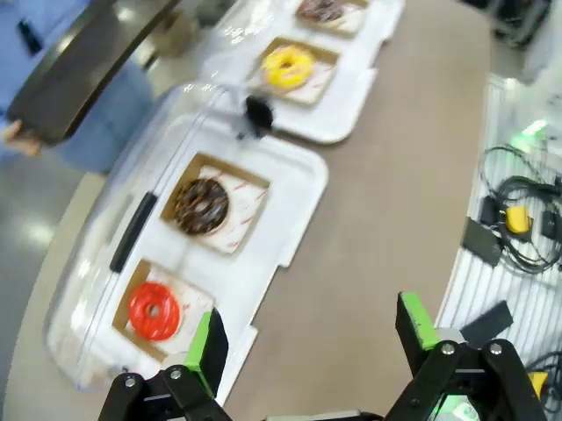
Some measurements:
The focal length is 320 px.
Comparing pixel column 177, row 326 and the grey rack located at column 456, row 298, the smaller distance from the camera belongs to pixel column 177, row 326.
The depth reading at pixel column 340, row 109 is 21.0 inches.
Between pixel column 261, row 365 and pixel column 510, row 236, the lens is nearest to pixel column 261, row 365.
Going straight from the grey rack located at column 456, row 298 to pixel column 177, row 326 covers 20.9 inches.
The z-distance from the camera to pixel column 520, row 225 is 21.7 inches.
